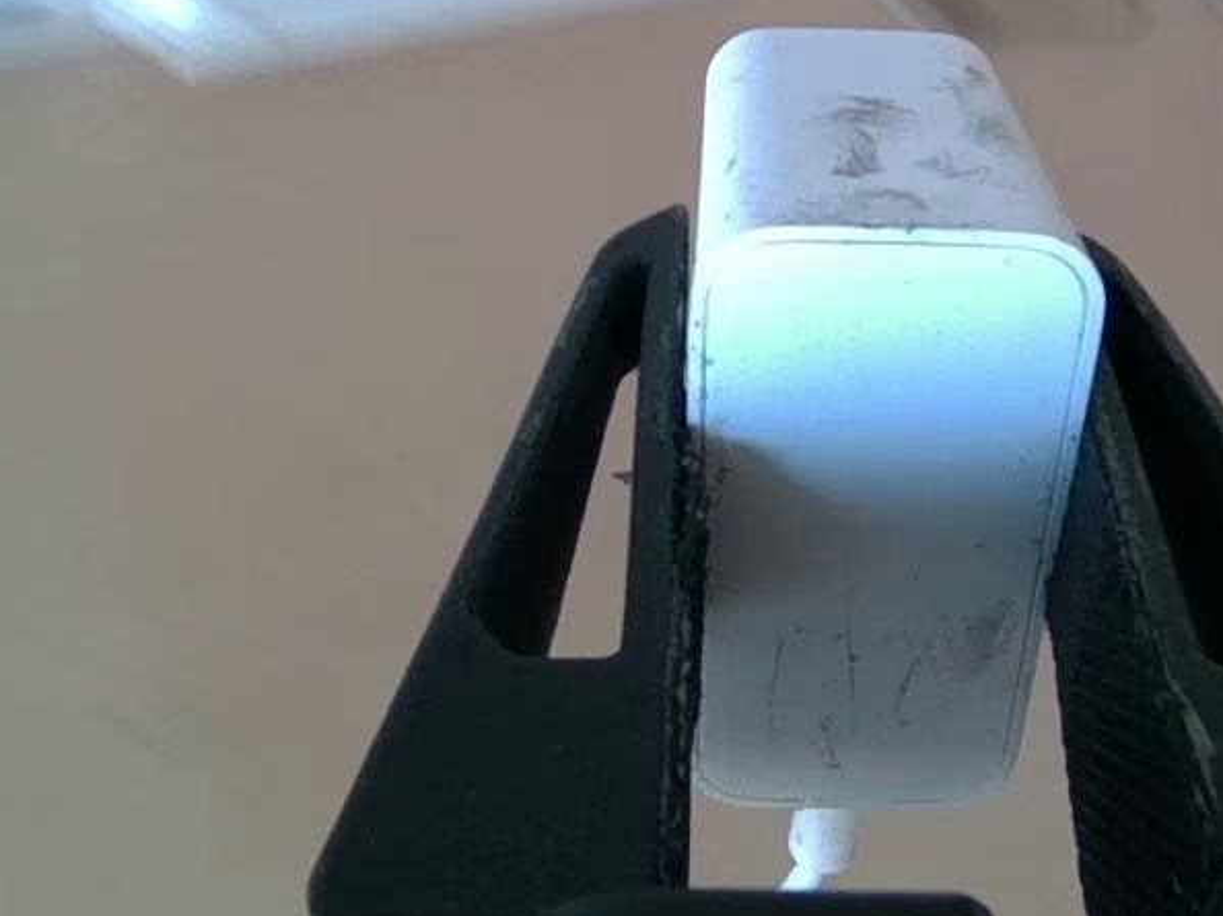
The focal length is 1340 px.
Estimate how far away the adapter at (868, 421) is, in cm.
9.9
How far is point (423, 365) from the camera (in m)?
0.359
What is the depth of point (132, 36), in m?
0.368
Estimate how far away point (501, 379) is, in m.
0.365
